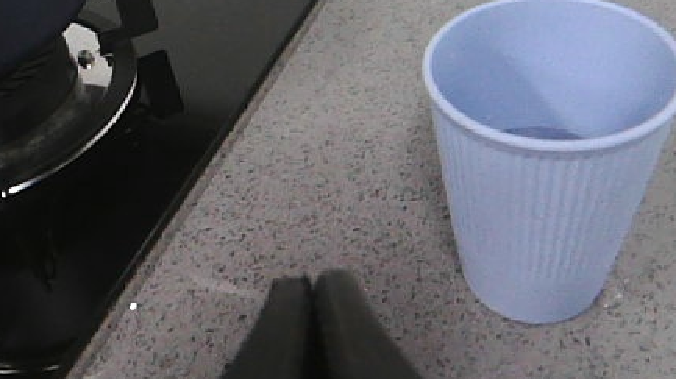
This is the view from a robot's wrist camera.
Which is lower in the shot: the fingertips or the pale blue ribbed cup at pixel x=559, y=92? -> the fingertips
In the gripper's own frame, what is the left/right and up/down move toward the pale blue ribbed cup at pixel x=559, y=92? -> right 9.4 centimetres, down 2.1 centimetres
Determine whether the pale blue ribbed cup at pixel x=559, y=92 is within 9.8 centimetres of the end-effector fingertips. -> no
